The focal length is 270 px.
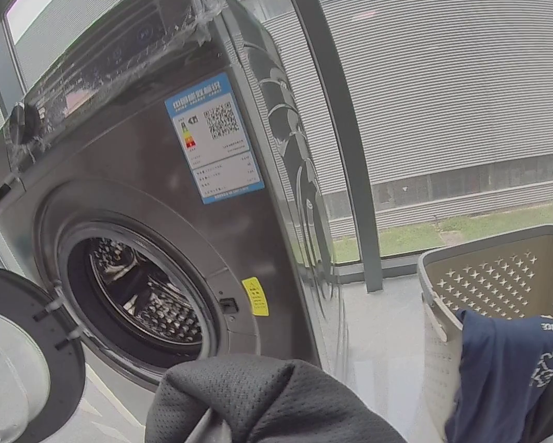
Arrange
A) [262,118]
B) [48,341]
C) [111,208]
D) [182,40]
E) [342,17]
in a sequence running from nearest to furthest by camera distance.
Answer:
1. [182,40]
2. [262,118]
3. [111,208]
4. [48,341]
5. [342,17]

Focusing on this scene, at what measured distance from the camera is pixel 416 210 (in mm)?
1018

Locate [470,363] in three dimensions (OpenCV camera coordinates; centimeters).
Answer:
(25.9, 17.3, 28.2)

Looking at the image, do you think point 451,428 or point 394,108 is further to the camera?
point 394,108

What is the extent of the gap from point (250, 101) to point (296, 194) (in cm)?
13.2

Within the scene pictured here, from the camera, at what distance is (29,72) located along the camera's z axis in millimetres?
1029

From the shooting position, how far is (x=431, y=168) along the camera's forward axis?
3.119 ft

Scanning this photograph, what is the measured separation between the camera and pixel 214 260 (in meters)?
0.30

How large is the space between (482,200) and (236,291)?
42.85 inches

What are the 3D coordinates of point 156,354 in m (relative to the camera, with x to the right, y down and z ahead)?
(-0.247, 0.274, 0.477)

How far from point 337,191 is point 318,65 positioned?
17.29 inches

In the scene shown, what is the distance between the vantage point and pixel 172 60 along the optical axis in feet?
0.71

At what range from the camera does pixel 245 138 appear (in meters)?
0.24

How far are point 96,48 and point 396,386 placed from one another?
87.6cm

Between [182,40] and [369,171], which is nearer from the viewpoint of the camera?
[182,40]

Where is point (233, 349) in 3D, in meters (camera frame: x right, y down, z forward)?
(-0.061, 0.186, 0.363)

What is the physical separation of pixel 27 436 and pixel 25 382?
0.20 metres

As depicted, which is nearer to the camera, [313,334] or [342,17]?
[313,334]

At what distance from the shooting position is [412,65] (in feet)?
2.71

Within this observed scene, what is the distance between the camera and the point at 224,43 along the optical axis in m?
0.22

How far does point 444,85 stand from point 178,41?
3.169 ft

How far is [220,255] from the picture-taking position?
11.53 inches

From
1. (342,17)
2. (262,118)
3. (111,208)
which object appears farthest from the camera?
(342,17)
